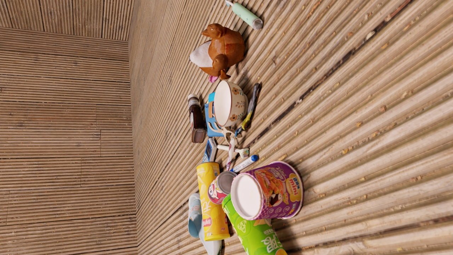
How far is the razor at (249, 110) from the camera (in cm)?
77.0
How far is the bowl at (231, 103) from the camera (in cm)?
81.0
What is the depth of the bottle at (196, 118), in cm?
106.9
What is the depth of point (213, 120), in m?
0.928
